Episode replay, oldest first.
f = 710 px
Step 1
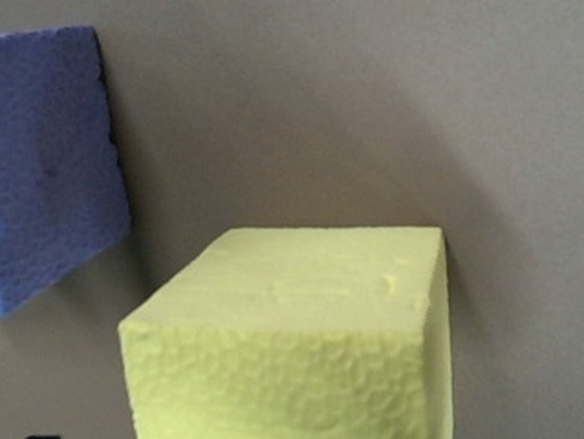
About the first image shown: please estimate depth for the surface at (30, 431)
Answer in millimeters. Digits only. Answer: 237
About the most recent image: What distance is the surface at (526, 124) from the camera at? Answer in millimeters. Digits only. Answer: 165
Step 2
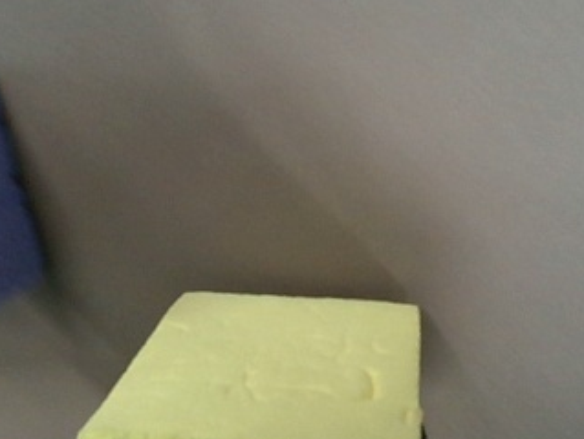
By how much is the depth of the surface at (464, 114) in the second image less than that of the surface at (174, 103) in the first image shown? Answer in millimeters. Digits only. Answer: 32
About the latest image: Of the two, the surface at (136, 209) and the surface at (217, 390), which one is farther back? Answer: surface at (136, 209)
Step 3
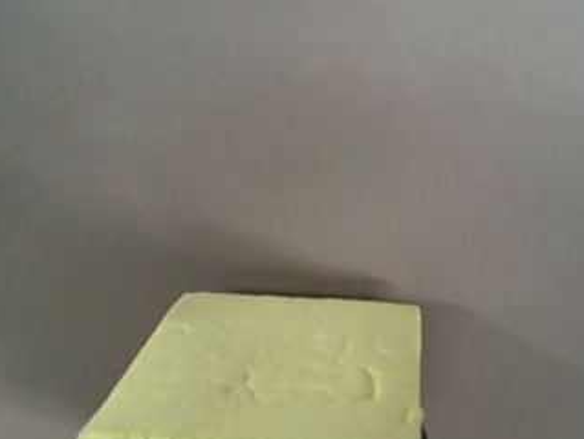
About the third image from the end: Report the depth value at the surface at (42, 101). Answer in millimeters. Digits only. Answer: 166
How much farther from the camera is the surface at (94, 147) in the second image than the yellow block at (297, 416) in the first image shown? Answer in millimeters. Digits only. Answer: 50
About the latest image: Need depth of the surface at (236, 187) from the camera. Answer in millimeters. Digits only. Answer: 180
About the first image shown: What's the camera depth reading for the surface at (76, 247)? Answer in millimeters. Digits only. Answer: 175
